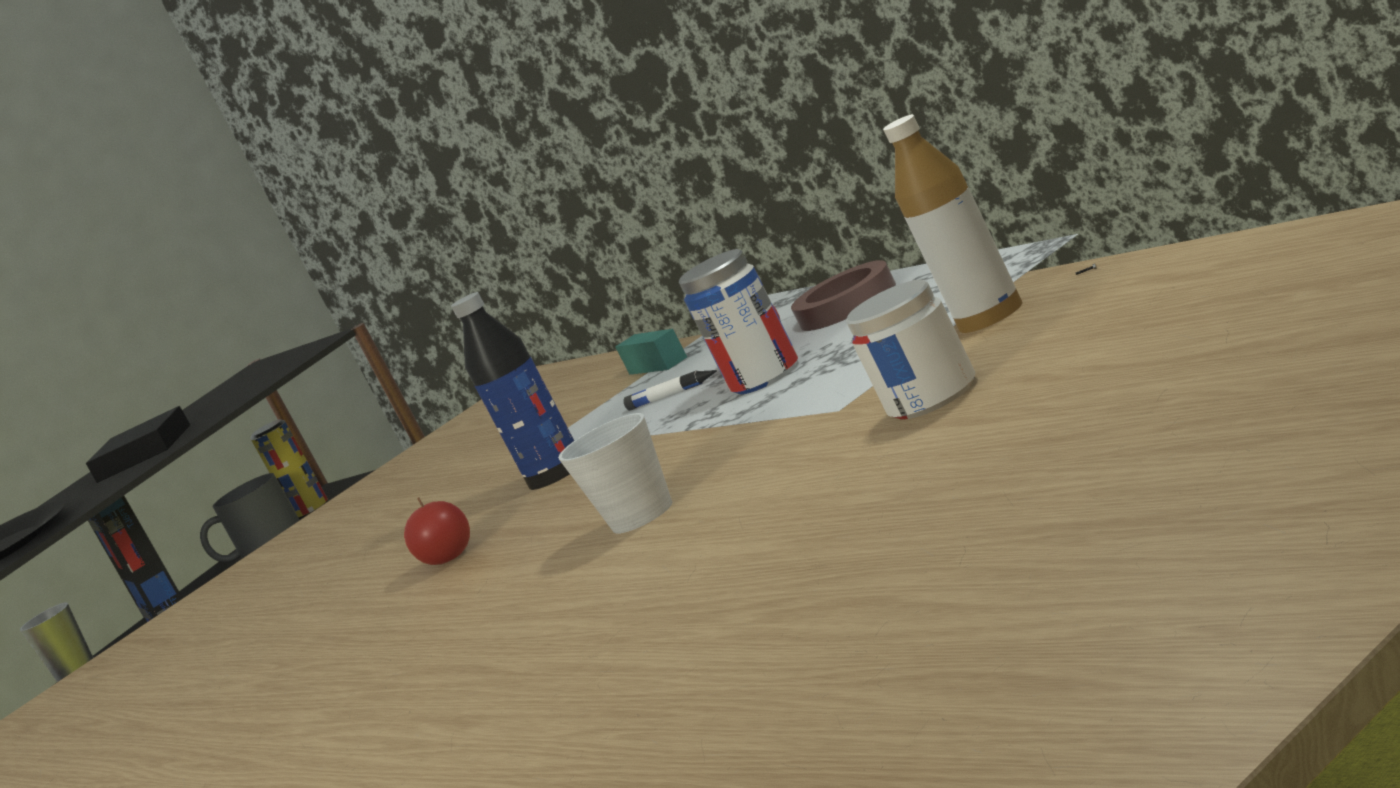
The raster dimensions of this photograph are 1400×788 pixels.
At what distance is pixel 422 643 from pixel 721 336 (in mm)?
459

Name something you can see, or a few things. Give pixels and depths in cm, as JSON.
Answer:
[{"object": "block", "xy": [651, 351], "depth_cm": 278.6}, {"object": "jar", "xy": [910, 350], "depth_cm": 213.4}]

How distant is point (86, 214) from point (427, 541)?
148.14 inches

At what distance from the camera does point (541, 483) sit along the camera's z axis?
8.370 ft

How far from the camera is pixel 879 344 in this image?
213.8 centimetres

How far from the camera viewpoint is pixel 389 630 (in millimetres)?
2324

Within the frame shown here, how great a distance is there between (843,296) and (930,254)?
292mm

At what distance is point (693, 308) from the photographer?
2.50 m

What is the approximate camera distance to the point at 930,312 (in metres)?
2.14

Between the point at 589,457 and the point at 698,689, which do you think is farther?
the point at 589,457

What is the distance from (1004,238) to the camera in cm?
520.2

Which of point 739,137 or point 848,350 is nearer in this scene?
point 848,350

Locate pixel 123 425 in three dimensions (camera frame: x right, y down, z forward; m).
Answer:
(-1.335, 0.073, 5.912)

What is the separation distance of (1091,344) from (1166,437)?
0.31 metres

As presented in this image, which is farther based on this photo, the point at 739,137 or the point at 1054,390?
the point at 739,137

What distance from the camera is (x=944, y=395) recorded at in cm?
214.5

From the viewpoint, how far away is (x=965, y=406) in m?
2.12

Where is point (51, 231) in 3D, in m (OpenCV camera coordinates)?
(-1.492, -0.374, 5.875)
